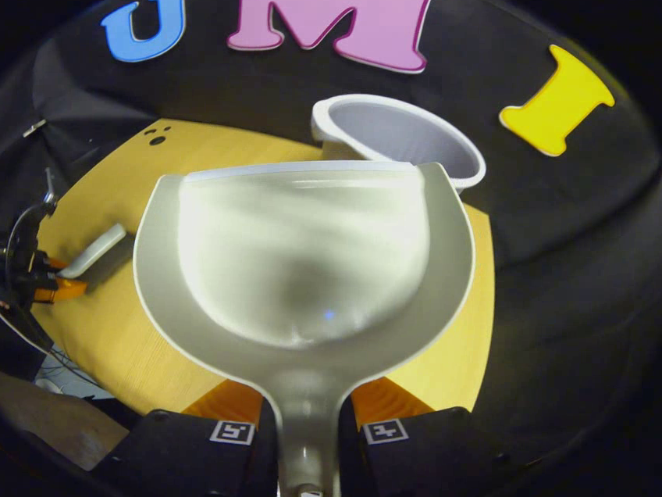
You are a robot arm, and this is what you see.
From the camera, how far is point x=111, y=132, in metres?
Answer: About 0.506 m.
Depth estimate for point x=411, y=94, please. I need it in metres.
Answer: About 0.329 m.
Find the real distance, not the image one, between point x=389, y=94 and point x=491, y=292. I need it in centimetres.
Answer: About 47.9 cm.
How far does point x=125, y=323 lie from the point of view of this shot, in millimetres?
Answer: About 298 mm.
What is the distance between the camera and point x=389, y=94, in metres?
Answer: About 0.345 m.
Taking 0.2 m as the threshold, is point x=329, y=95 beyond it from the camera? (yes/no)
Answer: Yes.
